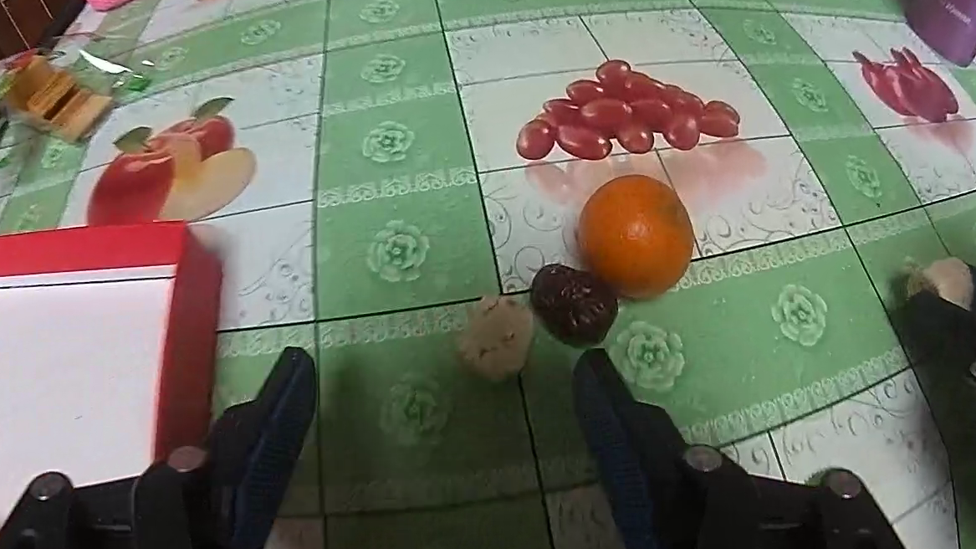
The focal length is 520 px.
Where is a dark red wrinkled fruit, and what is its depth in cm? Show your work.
Position in the image: (573, 305)
Edges: (532, 282), (610, 327)
Size in the image = sqrt((610 - 532)^2 + (327 - 282)^2) = 90 px
Actual size ≈ 2.5 cm
Distance = focal length * actual size / size in the image = 520 * 2.5 / 90 = 14.4 cm
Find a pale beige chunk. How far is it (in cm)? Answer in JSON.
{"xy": [495, 335], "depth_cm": 13.2}
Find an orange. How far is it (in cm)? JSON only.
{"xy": [636, 234], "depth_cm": 12.8}
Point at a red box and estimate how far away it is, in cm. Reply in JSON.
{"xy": [196, 326], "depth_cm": 13.8}
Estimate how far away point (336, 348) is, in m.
0.147
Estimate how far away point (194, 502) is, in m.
0.067
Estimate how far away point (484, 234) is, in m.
0.165
